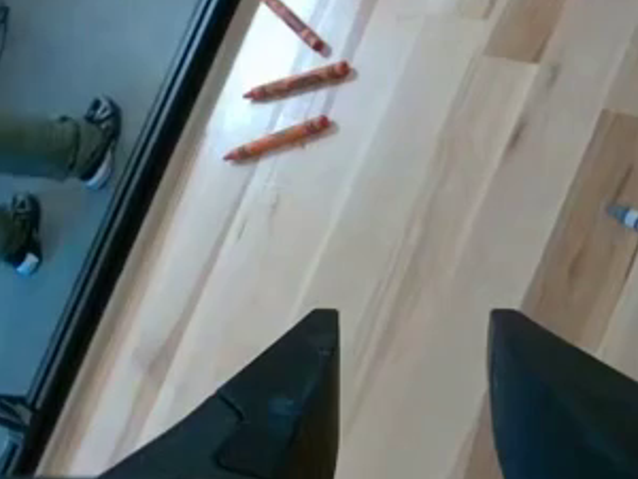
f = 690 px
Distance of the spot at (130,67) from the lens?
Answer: Around 230 cm.
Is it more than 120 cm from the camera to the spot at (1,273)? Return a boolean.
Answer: True
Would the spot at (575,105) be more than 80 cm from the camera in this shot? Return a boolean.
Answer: False
